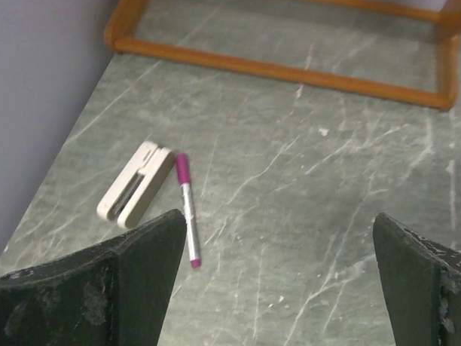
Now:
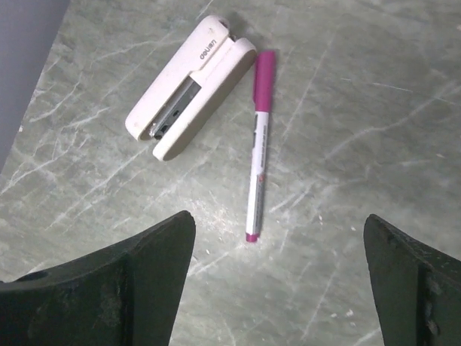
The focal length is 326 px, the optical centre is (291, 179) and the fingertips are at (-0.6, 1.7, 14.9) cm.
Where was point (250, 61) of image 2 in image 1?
[172, 160]
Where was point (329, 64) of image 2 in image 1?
[218, 153]
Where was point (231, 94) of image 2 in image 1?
[164, 182]
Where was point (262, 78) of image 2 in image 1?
[181, 167]
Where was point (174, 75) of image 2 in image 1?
[127, 173]
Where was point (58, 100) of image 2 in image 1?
[40, 220]
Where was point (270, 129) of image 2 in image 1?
[192, 194]
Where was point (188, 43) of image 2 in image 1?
[135, 155]
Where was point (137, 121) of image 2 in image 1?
[106, 203]
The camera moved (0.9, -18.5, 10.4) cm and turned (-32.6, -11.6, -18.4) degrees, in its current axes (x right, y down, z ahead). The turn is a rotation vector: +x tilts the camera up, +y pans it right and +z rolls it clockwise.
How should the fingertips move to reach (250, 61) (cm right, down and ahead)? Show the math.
Same point in image 1: (172, 160)
Lens distortion: small
With the camera's turn undone = (172, 160) rotated by (32.6, 11.6, 18.4) degrees = (271, -84)
Parallax in y = -84 - 61 = -145 px
Pixels from centre = -84 - 179 = -263 px
Depth = (focal length * move down - pixels from centre * move ahead) / parallax = (326 * (-18.5) - (-263) * 10.4) / (-145) = (-6031 - (-2735.2)) / (-145) = -3295.8 / (-145) = 22.7 cm
Right of the camera = (x - centre x) * depth / focal length = (250 - 291) * 22.7 / 326 = -2.9 cm
Down from the camera = (y - centre y) * depth / focal length = (61 - 179) * 22.7 / 326 = -8.2 cm
From the fingertips = (right, down, depth) - fingertips = (-2.9, -8.2, 22.7) - (-0.6, 1.7, 14.9) = (-2.3, -9.9, 7.8) cm
Is that point where the fingertips would close? no
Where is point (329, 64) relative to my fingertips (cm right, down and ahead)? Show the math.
Same point in image 1: (218, 153)
Lens distortion: small
With the camera's turn undone = (218, 153) rotated by (32.6, 11.6, 18.4) degrees = (326, -80)
Parallax in y = -80 - 64 = -144 px
Pixels from centre = -80 - 179 = -259 px
Depth = (focal length * move down - pixels from centre * move ahead) / parallax = (326 * (-18.5) - (-259) * 10.4) / (-144) = (-6031 - (-2693.6)) / (-144) = -3337.4 / (-144) = 23.2 cm
Right of the camera = (x - centre x) * depth / focal length = (329 - 291) * 23.2 / 326 = 2.7 cm
Down from the camera = (y - centre y) * depth / focal length = (64 - 179) * 23.2 / 326 = -8.2 cm
From the fingertips = (right, down, depth) - fingertips = (2.7, -8.2, 23.2) - (-0.6, 1.7, 14.9) = (3.3, -9.9, 8.3) cm
Is that point where the fingertips would close? no
